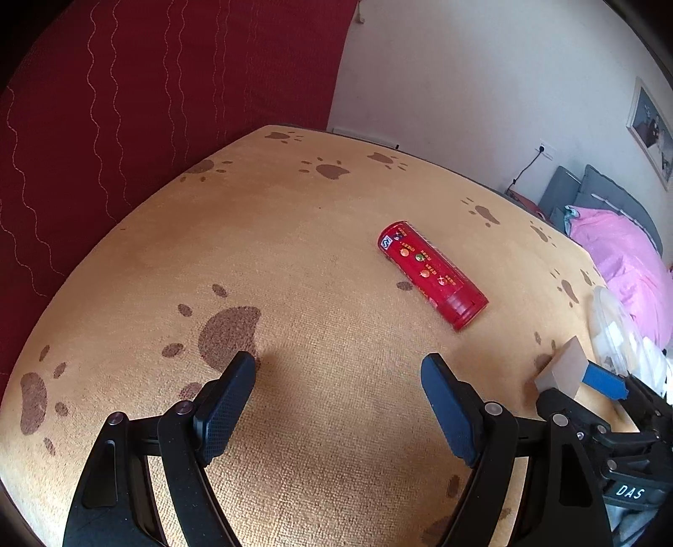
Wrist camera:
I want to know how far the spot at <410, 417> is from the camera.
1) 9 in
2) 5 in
2) 5 in
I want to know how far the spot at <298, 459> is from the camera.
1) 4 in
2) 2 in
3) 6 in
1) 4 in
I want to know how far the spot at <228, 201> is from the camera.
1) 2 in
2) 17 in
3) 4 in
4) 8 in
4) 8 in
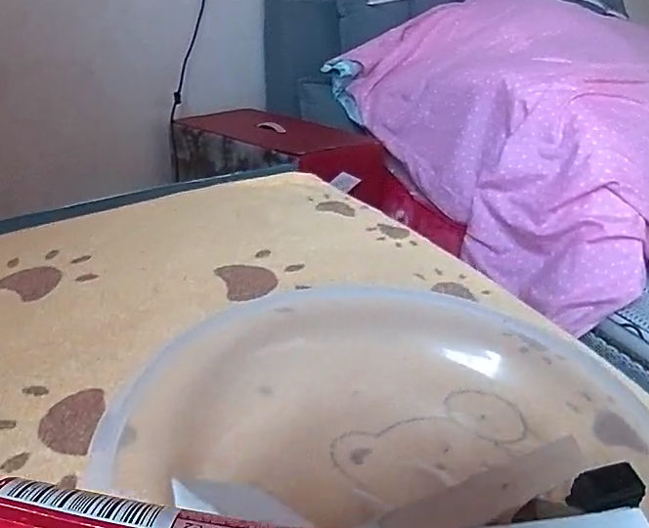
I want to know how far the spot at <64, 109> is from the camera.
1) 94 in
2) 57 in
2) 57 in
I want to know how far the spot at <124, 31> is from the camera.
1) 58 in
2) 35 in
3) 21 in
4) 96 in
1) 58 in
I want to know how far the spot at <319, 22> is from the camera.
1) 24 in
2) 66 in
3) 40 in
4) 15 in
2) 66 in
